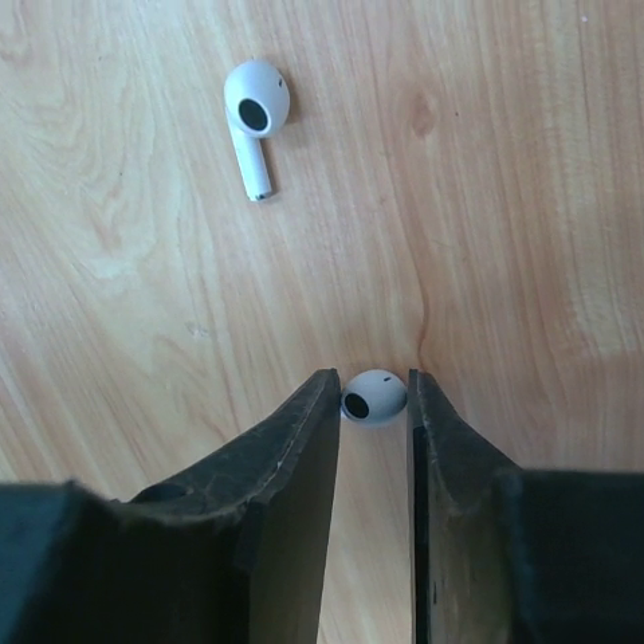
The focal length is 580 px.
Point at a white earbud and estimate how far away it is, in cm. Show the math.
Location: (258, 99)
Endpoints: (256, 61), (256, 200)
Size in pixels = 200 - 61 = 139 px
Physical size ~ 3.1 cm
Distance = focal length * physical size / size in pixels = 580 * 3.1 / 139 = 12.9 cm
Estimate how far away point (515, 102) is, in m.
0.129
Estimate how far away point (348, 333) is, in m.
0.155
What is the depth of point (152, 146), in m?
0.145
